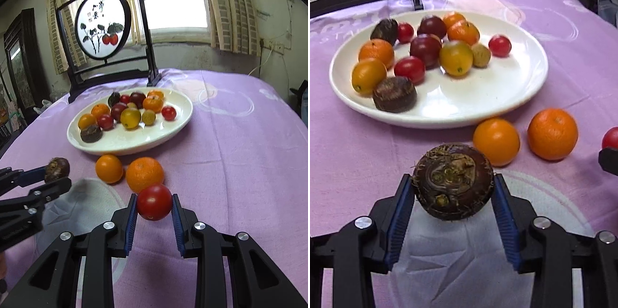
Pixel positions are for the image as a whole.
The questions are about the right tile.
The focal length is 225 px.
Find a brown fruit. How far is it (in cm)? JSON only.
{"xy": [452, 180], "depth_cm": 10.9}
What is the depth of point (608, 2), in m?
0.795
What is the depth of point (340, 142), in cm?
19.9
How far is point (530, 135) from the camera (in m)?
0.182
